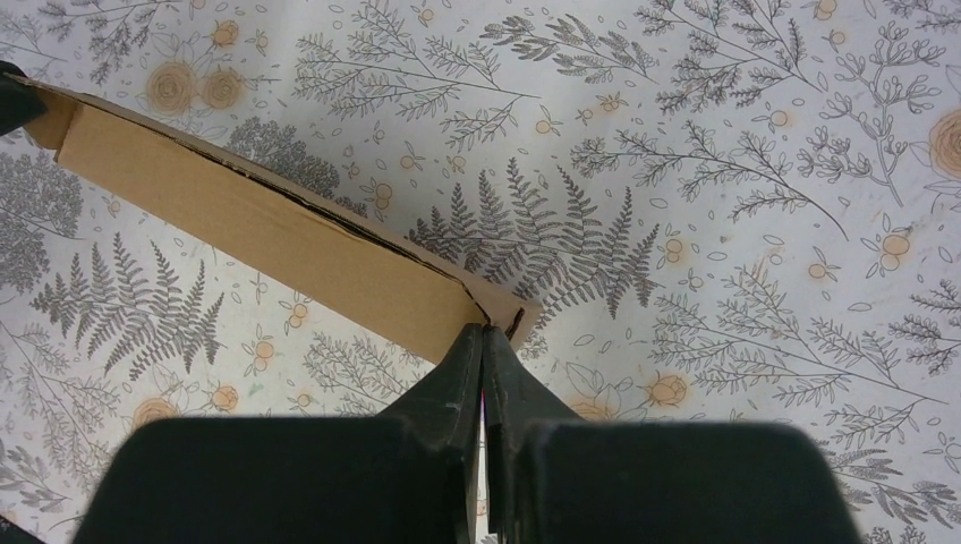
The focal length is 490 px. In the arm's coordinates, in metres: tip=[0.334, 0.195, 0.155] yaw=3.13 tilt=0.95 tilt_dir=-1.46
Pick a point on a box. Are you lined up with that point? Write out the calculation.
Box: pixel (405, 294)
Spot straight below the gripper: (529, 322)
Offset right in the picture ≈ -0.029 m
Offset up in the picture ≈ 0.015 m
Picture right, in the arm's axes = (cos(yaw), sin(yaw)) = (cos(3.13), sin(3.13)) = (-1.000, 0.012)
Picture up, in the arm's axes = (-sin(yaw), cos(yaw)) = (-0.012, -1.000)
Move = offset right · picture right + offset up · picture up = -0.029 · (-1.000, 0.012) + 0.015 · (-0.012, -1.000) = (0.029, -0.015) m
Goal = tip + move = (0.334, 0.195) + (0.029, -0.015) = (0.363, 0.180) m
Length of the move = √(0.029² + (-0.015)²) = 0.033 m
Lined up (within 0.02 m)? 0.033 ≥ 0.02, so no
